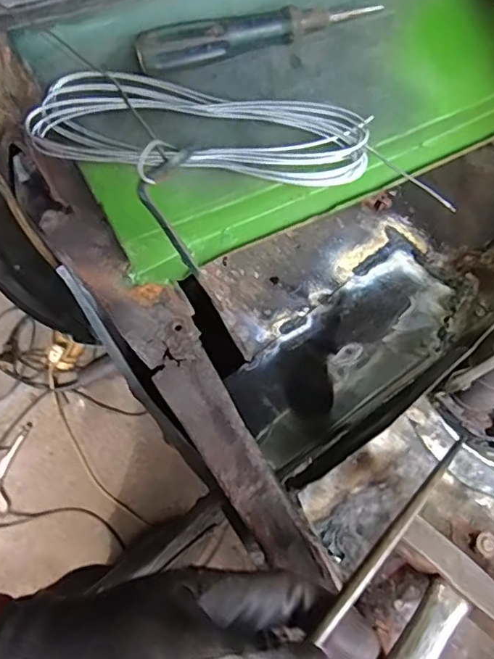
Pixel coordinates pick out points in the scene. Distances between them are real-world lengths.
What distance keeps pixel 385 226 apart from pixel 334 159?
167mm

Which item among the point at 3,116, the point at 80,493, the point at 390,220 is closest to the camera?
the point at 3,116

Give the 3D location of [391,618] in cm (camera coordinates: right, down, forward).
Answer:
(8.9, 17.8, 34.0)

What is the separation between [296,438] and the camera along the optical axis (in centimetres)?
40.3

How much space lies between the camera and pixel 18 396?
137.0 centimetres

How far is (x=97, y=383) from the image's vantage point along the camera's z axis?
1.368m

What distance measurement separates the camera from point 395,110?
34.6 centimetres

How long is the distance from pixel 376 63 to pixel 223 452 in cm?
27.0

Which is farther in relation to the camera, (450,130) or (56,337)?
(56,337)

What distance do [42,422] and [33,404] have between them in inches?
1.97

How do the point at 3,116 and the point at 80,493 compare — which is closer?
the point at 3,116

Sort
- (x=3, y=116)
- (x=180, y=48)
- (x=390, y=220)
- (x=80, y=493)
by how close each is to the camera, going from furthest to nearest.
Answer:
(x=80, y=493), (x=390, y=220), (x=3, y=116), (x=180, y=48)

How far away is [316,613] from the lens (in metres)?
0.276

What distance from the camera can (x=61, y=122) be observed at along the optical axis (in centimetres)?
35.3

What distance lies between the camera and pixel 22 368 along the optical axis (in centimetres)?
137.9

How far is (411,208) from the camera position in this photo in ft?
1.600

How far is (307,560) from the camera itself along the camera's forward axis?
0.323 metres

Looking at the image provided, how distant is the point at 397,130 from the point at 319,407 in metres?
0.201

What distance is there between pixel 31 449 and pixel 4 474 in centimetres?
8.1

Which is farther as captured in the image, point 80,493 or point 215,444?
point 80,493

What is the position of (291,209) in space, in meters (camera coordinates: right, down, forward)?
(0.030, -0.081, 0.369)

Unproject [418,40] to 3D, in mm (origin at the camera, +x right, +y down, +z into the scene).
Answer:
(112, -189, 354)
